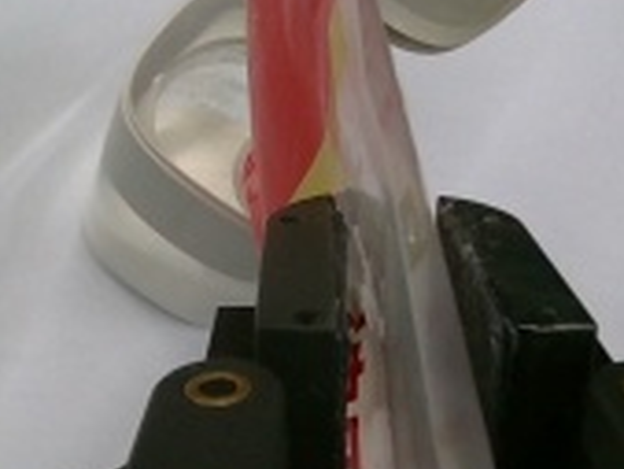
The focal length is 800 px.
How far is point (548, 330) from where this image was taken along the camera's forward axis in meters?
0.078

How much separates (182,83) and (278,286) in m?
0.161

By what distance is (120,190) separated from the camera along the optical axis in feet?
0.762

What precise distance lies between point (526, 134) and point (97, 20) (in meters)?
0.201

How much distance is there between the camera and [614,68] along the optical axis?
41.7 centimetres

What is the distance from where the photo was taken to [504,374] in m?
0.078

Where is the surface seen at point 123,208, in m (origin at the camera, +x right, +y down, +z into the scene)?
(-0.056, -0.008, 0.238)

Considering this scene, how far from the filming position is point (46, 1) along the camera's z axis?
323 mm

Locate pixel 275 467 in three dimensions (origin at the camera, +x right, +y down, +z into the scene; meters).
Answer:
(-0.003, 0.019, 0.064)

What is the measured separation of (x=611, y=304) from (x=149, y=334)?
212mm

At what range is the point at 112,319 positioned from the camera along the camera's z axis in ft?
0.954

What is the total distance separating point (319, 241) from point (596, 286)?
30.4cm

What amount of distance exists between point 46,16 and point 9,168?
0.067m

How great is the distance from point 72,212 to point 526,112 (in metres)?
0.218

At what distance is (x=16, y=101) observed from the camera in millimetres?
305

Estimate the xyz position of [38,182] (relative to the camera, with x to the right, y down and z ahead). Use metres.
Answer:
(-0.101, -0.019, 0.297)

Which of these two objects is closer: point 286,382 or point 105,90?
point 286,382

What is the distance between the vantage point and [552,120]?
0.393m

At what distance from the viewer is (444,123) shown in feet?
1.213
